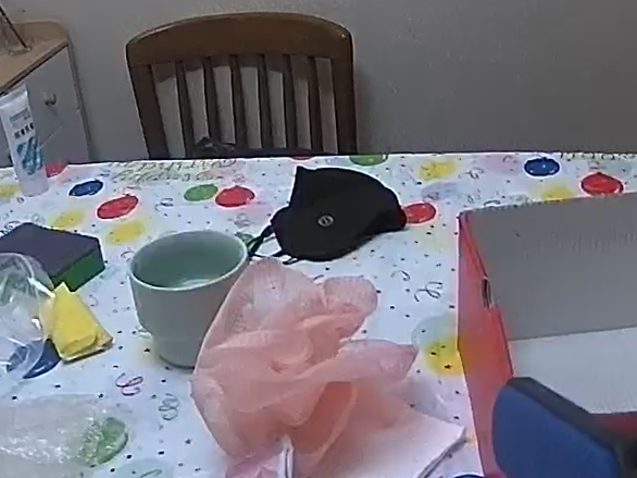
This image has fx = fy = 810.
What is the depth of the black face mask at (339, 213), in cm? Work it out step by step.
Actual size: about 11.8 cm
Endpoints: (275, 213), (402, 213)
Size in the image = 402 - 275 = 127 px
Distance = focal length * actual size / size in the image = 810 * 11.8 / 127 = 75.3 cm
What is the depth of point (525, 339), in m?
0.544
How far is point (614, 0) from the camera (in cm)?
136.6
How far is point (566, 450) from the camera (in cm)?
10.4
